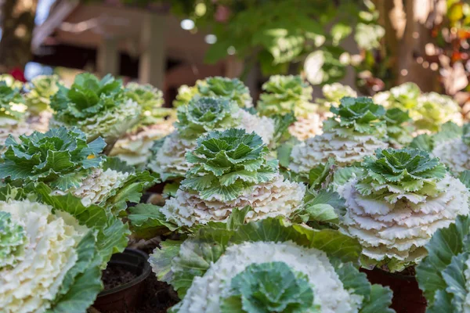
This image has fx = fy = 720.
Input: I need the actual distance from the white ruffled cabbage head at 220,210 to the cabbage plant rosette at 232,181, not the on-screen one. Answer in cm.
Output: approximately 4.7 centimeters
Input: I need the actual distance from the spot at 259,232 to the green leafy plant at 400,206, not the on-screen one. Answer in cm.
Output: approximately 22.8 centimeters
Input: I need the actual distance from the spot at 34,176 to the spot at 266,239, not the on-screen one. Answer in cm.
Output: approximately 36.8 centimeters
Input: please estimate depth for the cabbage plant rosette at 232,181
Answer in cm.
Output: approximately 106.9 centimeters
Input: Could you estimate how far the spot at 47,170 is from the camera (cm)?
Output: approximately 110.5 centimeters
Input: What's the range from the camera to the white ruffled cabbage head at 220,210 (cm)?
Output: approximately 107.9 centimeters
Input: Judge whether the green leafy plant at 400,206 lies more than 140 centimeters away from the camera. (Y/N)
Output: N
